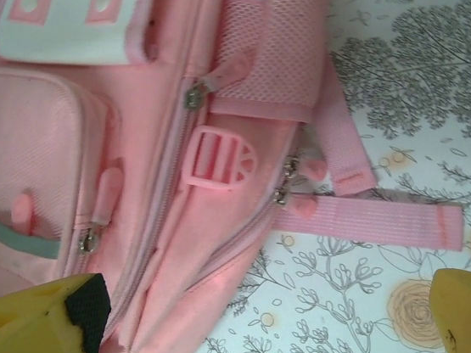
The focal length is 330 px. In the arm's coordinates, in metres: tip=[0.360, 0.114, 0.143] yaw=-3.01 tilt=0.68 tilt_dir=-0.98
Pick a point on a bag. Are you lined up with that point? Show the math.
Bag: pixel (158, 86)
Where the gripper would land if lowered straight down: (333, 245)
Offset right in the image: about -0.081 m
Offset up in the image: about 0.091 m
Image right, in the arm's axes = (cos(yaw), sin(yaw)) = (cos(-3.01), sin(-3.01)) = (-0.991, -0.131)
Image up, in the arm's axes = (-sin(yaw), cos(yaw)) = (0.131, -0.991)
Move = offset right * image right + offset up * image up = -0.081 * (-0.991, -0.131) + 0.091 * (0.131, -0.991) = (0.092, -0.080) m
New position = tip + move = (0.360, 0.114) + (0.092, -0.080) = (0.452, 0.034) m
Distance to move = sqrt(0.092^2 + (-0.080)^2) = 0.122 m
Lined up (within 0.02 m)? 0.122 >= 0.02, so no
